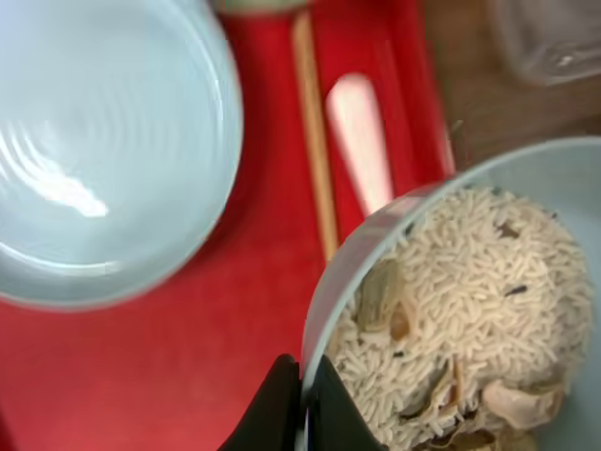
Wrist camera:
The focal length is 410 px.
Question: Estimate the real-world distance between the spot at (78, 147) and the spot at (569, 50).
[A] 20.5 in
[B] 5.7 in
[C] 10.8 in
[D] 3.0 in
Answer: [C]

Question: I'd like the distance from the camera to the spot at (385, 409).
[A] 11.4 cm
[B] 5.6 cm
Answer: [A]

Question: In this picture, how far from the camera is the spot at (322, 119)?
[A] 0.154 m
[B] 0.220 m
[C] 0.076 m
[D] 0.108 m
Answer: [B]

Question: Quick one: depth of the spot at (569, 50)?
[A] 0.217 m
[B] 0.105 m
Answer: [A]

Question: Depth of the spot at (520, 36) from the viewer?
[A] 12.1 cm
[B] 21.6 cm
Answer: [B]

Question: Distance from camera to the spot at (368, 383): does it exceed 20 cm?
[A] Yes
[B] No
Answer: [B]

